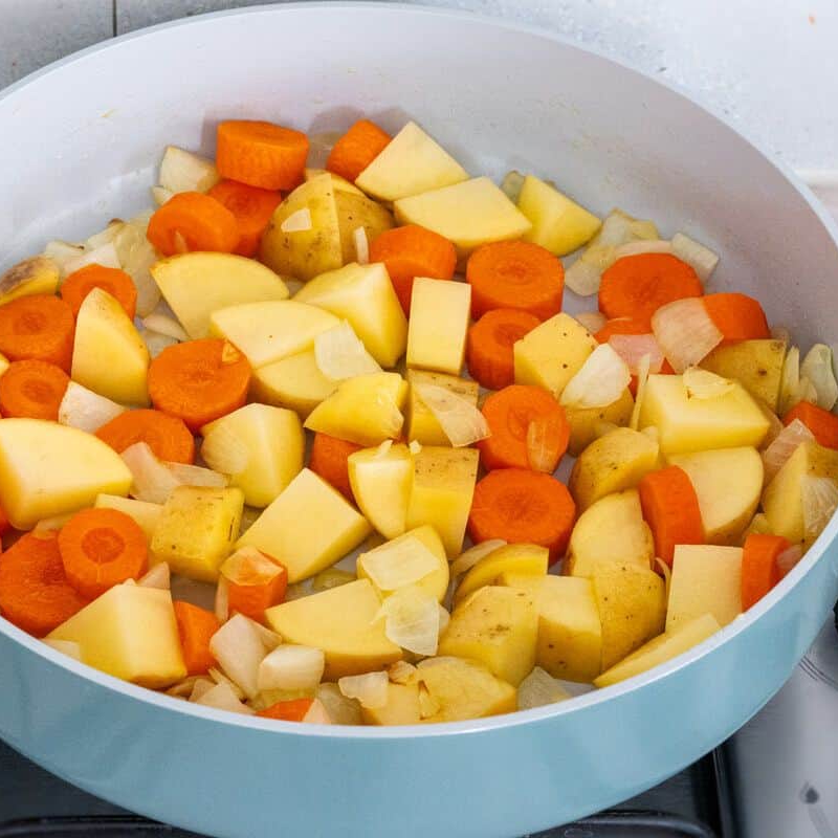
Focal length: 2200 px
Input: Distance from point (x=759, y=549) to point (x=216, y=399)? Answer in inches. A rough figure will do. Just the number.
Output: 6
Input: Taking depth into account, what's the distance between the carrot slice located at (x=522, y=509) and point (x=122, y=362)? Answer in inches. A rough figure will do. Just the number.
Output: 5
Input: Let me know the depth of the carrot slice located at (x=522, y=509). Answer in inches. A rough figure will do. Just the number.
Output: 23
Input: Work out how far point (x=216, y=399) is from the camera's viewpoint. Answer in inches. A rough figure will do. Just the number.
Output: 24
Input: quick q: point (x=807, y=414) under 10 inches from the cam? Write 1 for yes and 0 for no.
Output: 0
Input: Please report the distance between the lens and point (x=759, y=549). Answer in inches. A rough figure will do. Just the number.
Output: 22
